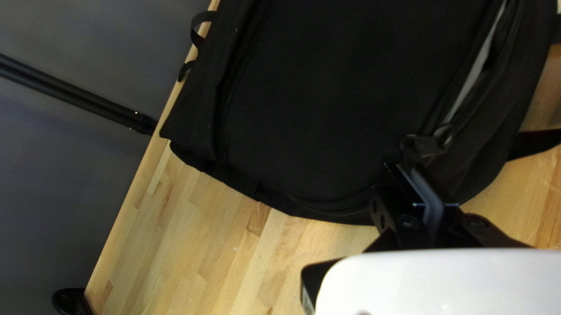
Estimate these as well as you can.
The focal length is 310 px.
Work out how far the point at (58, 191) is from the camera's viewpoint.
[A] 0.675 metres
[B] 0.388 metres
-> [A]
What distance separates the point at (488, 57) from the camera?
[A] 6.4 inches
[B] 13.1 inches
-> [A]
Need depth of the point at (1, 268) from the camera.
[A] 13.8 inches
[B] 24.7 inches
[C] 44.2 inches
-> [B]
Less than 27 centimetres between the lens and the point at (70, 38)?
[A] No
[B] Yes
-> [A]
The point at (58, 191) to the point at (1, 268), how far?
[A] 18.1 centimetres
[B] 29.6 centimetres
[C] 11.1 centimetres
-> [A]
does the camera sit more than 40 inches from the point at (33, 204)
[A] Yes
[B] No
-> [B]
